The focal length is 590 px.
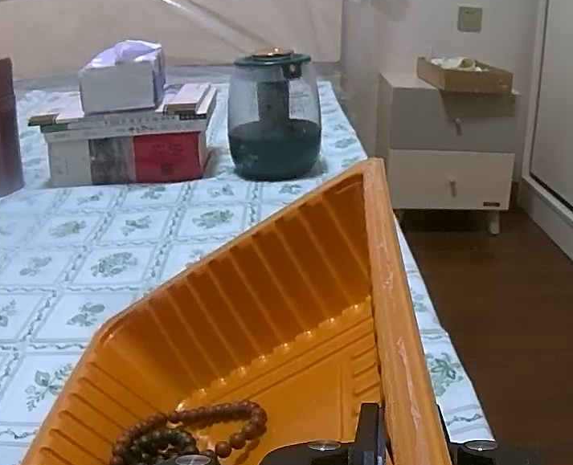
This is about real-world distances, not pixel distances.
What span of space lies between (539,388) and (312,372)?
1062mm

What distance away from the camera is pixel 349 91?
79.96 inches

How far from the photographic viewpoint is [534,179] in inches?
80.74

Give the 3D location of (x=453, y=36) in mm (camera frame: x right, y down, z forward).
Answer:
(570, -705, 2004)

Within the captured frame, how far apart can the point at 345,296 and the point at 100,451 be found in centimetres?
16.2

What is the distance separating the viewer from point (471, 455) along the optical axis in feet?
0.307

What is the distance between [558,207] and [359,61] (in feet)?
2.724

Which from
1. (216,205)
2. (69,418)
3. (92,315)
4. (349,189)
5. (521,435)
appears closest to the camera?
(69,418)

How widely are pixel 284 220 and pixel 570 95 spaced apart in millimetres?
1736

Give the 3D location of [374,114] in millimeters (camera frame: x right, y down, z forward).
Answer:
(294, -409, 2041)

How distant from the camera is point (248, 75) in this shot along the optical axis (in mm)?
769

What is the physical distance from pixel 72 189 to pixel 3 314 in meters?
0.329

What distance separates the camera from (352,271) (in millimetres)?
341

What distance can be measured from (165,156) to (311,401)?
0.588 metres

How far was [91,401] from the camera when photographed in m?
0.302

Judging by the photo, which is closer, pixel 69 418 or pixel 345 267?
pixel 69 418

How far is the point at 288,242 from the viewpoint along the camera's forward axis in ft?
1.148

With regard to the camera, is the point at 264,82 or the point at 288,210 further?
the point at 264,82

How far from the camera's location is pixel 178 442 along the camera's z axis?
0.865 ft

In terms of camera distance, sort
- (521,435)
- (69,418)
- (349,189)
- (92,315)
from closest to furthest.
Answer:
(69,418) → (349,189) → (92,315) → (521,435)

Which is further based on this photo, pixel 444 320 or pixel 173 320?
pixel 444 320

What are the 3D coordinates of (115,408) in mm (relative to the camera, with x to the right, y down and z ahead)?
(-101, 98, 326)

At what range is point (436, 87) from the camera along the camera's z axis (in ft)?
5.713
